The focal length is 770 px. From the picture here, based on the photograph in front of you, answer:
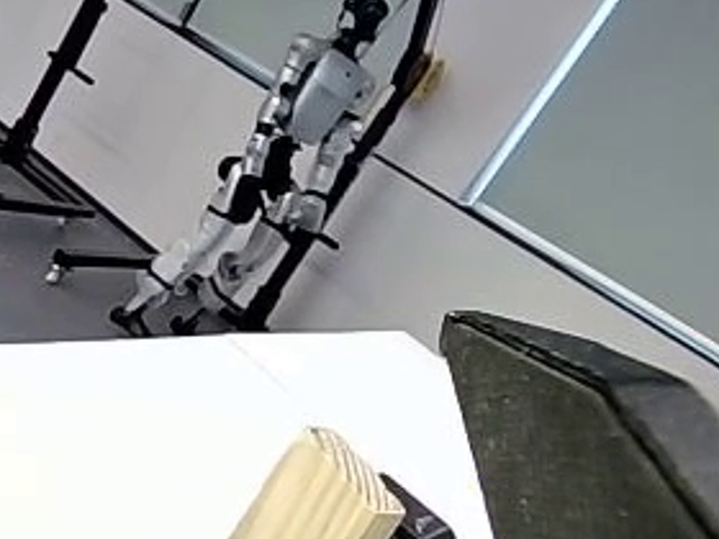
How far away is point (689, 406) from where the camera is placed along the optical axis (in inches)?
2.95

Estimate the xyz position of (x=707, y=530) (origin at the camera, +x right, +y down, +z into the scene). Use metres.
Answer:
(0.024, 0.018, 0.063)

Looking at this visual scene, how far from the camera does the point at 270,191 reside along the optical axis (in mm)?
2255

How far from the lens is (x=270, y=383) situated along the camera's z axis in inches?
35.93

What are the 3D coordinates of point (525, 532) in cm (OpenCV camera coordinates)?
(1.6, 2.7, 8.6)

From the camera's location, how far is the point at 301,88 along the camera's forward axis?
2142mm

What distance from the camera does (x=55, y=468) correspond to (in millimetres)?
529

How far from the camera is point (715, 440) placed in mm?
71

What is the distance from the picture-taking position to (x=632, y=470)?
0.07 m

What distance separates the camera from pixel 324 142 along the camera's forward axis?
7.583 ft

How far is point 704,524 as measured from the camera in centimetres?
6.3
